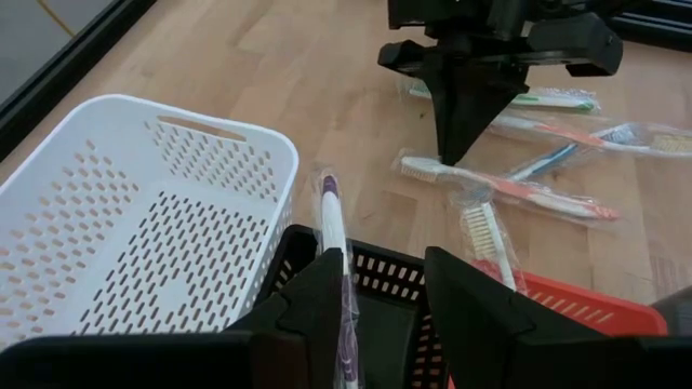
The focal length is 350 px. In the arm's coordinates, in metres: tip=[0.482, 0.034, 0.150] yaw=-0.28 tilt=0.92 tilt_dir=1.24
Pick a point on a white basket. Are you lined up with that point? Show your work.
White basket: pixel (65, 185)
Spot straight below the gripper: (355, 332)
Gap right in the picture ≈ -0.180 m
Gap up in the picture ≈ 0.079 m
Picture right, in the arm's axes = (cos(yaw), sin(yaw)) = (cos(-0.28), sin(-0.28)) = (0.961, -0.276)
Picture up, in the arm's axes = (-sin(yaw), cos(yaw)) = (0.276, 0.961)
Move = gap right × picture right + gap up × picture up = -0.180 × (0.961, -0.276) + 0.079 × (0.276, 0.961) = (-0.151, 0.126) m
Goal = tip + move = (0.482, 0.034) + (-0.151, 0.126) = (0.331, 0.160) m
Distance to move = √((-0.151)² + 0.126²) = 0.197 m
Lined up (within 0.02 m)? 0.197 ≥ 0.02, so no
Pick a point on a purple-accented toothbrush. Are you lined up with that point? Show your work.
Purple-accented toothbrush: pixel (329, 216)
Spot straight below the gripper: (355, 332)
Gap right in the picture ≈ -0.017 m
Gap up in the picture ≈ 0.058 m
Picture right, in the arm's axes = (cos(yaw), sin(yaw)) = (cos(-0.28), sin(-0.28)) = (0.961, -0.276)
Picture up, in the arm's axes = (-sin(yaw), cos(yaw)) = (0.276, 0.961)
Move = gap right × picture right + gap up × picture up = -0.017 × (0.961, -0.276) + 0.058 × (0.276, 0.961) = (0.000, 0.060) m
Goal = tip + move = (0.482, 0.034) + (0.000, 0.060) = (0.482, 0.094) m
Distance to move = √(0.000² + 0.060²) = 0.060 m
Lined up (within 0.02 m)? 0.060 ≥ 0.02, so no
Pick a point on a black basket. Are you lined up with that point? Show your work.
Black basket: pixel (395, 283)
Spot straight below the gripper: (355, 332)
Gap right in the picture ≈ 0.029 m
Gap up in the picture ≈ 0.035 m
Picture right, in the arm's axes = (cos(yaw), sin(yaw)) = (cos(-0.28), sin(-0.28)) = (0.961, -0.276)
Picture up, in the arm's axes = (-sin(yaw), cos(yaw)) = (0.276, 0.961)
Move = gap right × picture right + gap up × picture up = 0.029 × (0.961, -0.276) + 0.035 × (0.276, 0.961) = (0.038, 0.026) m
Goal = tip + move = (0.482, 0.034) + (0.038, 0.026) = (0.520, 0.060) m
Distance to move = √(0.038² + 0.026²) = 0.046 m
Lined up (within 0.02 m)? 0.046 ≥ 0.02, so no
